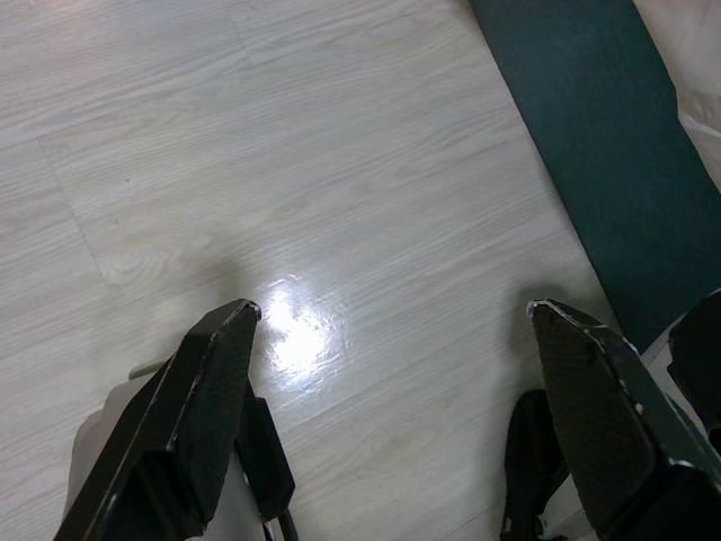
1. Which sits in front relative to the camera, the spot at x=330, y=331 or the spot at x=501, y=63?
The spot at x=330, y=331
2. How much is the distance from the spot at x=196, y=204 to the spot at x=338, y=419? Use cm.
27.9 cm
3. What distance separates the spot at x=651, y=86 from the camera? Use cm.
39.7 cm
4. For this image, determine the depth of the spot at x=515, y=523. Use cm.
49.9 cm
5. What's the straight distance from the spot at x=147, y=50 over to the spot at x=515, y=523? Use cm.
66.1 cm
